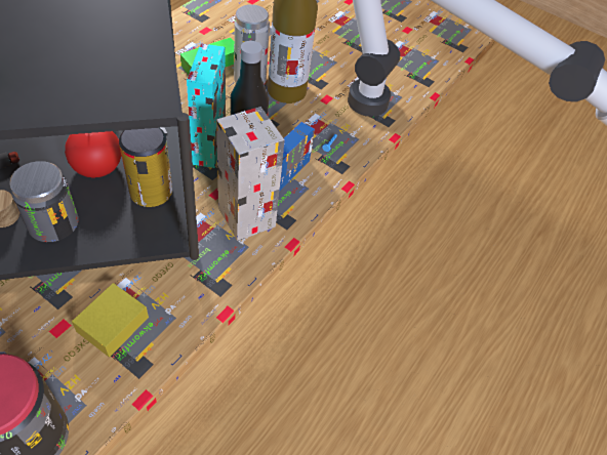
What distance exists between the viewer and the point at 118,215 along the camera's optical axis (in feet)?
2.921

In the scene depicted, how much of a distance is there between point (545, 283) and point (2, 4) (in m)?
1.706

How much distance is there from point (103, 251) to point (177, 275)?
0.113m

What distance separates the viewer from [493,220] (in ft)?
6.655

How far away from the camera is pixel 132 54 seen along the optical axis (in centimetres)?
70.6

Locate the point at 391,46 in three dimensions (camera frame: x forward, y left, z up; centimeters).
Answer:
(102.8, -15.5, 32.1)

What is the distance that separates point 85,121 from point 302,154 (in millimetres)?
411

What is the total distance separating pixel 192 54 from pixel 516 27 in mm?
594

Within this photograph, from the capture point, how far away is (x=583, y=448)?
1587 millimetres

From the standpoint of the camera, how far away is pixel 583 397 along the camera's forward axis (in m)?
1.674

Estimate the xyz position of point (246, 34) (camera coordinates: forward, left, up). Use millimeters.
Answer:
(1007, 99, 337)

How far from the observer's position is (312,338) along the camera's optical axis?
169.6 cm

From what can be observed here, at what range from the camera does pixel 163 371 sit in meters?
0.768

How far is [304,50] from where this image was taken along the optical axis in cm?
101.0

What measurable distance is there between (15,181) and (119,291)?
0.659ft

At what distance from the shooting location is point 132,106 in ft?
2.144

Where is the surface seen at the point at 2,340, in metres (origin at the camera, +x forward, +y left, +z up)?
(0.771, 0.395, -0.148)
